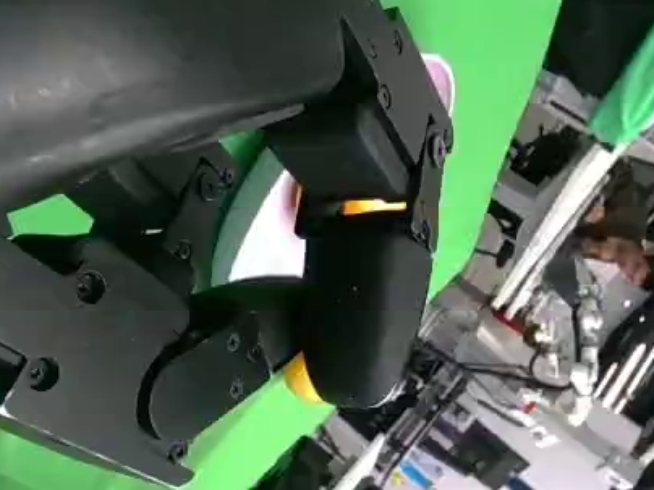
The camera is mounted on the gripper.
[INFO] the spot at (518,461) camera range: 325 centimetres.
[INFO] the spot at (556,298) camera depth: 276 centimetres.
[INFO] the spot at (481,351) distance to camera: 302 centimetres.
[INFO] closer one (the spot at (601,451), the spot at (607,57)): The spot at (607,57).
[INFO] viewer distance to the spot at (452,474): 344 centimetres.
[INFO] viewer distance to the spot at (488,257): 384 centimetres.
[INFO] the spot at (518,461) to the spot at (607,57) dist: 279 centimetres.
